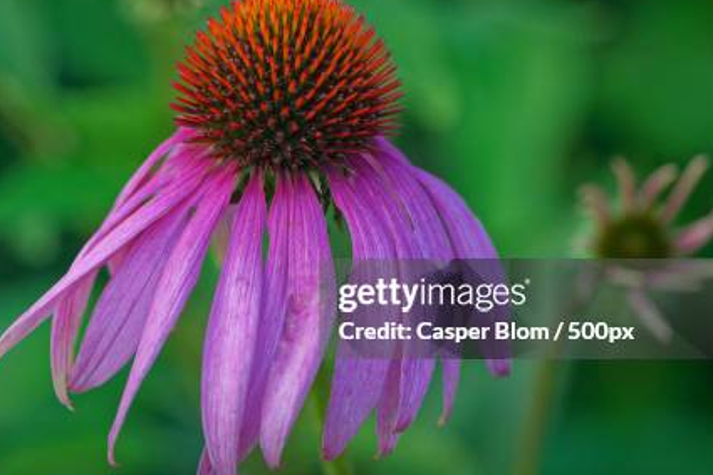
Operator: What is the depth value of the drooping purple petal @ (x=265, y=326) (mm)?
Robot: ~240 mm
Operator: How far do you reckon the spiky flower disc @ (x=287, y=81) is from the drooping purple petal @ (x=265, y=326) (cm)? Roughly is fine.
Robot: ~5 cm
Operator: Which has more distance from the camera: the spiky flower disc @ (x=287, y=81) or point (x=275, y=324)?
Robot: the spiky flower disc @ (x=287, y=81)
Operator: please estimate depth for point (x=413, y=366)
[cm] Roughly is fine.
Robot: ~24 cm
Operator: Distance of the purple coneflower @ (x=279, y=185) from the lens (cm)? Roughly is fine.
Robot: ~26 cm
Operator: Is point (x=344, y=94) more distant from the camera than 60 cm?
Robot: no
